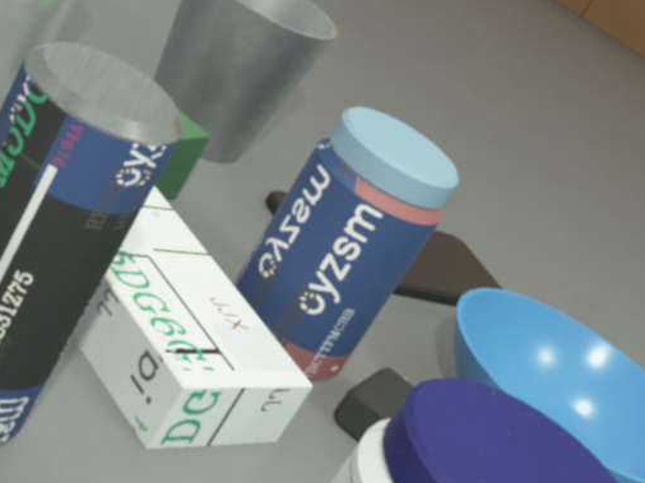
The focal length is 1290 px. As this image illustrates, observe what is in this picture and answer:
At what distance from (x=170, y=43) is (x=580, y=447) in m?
0.43

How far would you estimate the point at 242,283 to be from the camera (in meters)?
0.58

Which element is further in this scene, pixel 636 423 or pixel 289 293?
pixel 636 423

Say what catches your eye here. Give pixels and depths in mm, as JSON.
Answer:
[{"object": "jar", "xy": [346, 237], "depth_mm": 550}, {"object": "box", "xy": [185, 343], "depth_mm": 498}, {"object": "can", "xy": [50, 218], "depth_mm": 390}, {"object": "cup", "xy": [239, 51], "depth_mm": 703}]

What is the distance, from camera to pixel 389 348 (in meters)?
0.67

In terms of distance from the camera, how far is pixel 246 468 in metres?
0.51

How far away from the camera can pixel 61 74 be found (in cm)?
38.4

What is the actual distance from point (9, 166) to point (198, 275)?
6.73 inches

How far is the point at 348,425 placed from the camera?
0.57m

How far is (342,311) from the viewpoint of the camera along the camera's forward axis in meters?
0.57

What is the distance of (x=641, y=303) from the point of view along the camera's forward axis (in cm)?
94.1

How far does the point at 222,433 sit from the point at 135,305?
61 mm

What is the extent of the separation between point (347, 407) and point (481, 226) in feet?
1.17

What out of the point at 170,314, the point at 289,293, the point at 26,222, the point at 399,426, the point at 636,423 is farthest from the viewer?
the point at 636,423

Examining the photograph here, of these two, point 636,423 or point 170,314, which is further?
point 636,423

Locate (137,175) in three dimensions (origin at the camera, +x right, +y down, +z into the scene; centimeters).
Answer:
(-5.6, -2.0, 39.2)

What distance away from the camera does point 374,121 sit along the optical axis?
56.9 cm

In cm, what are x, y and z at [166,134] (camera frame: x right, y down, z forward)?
(-4.7, -3.3, 39.3)
